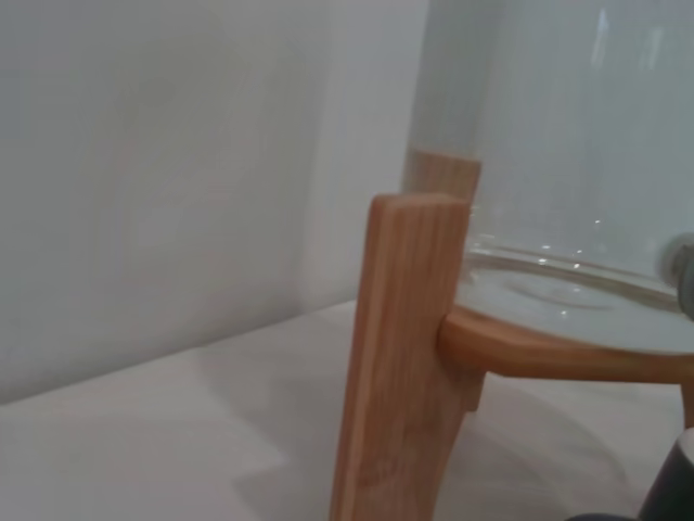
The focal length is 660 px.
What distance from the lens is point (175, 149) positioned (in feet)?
1.23

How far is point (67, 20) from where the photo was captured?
309mm

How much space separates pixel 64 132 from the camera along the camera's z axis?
32.7 centimetres

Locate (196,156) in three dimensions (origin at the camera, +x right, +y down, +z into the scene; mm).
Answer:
(-83, -62, 386)

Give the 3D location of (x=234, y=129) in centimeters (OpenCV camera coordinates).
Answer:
(-6.3, -8.1, 39.9)

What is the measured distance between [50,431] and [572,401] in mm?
296

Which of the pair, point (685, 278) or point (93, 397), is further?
point (93, 397)

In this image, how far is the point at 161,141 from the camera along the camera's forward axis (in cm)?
36.6

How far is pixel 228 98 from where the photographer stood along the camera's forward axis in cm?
38.8

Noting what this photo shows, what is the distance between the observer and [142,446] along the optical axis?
1.043 ft

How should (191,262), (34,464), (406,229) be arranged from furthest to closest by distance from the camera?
(191,262) → (34,464) → (406,229)

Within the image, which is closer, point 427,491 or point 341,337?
point 427,491

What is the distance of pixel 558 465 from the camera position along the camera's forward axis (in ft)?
1.12

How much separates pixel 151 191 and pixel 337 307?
175mm

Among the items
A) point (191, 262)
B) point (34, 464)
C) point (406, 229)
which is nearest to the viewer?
point (406, 229)

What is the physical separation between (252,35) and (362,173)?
14.8 centimetres

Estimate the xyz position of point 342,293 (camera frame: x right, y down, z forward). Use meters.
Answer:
(0.002, 0.024, 0.528)

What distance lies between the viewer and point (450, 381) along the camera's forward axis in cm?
24.0

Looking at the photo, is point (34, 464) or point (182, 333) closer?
point (34, 464)

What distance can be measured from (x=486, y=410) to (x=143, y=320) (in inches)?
8.26

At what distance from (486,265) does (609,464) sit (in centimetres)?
15.5

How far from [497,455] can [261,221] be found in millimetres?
208

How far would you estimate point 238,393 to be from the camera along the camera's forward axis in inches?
14.55
